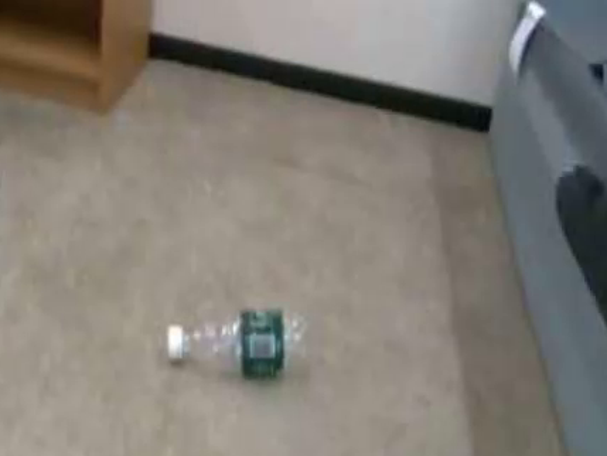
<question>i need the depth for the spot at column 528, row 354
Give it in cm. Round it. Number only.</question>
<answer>106</answer>
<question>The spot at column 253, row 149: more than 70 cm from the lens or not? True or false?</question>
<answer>true</answer>
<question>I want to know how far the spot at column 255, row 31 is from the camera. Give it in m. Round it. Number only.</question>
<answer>1.65</answer>
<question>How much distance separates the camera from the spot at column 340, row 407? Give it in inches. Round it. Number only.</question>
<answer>35</answer>
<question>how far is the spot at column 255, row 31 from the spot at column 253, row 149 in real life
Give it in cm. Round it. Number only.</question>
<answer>35</answer>
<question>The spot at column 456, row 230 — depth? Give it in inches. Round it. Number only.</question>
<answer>51</answer>
